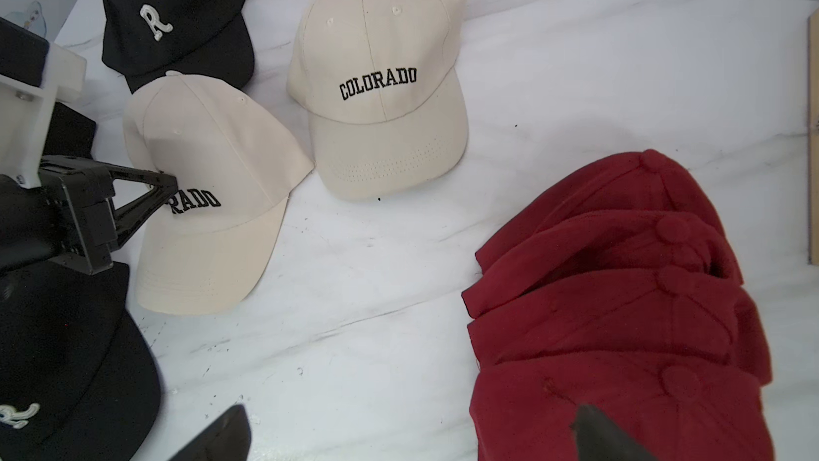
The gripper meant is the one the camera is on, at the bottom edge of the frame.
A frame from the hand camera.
How far forward is the maroon cap near (615, 239), measured from the fingertips along where the gripper points? ~12.7 centimeters.
lateral delta fingertips to the maroon cap near (615, 239) Right 12.8 centimeters.
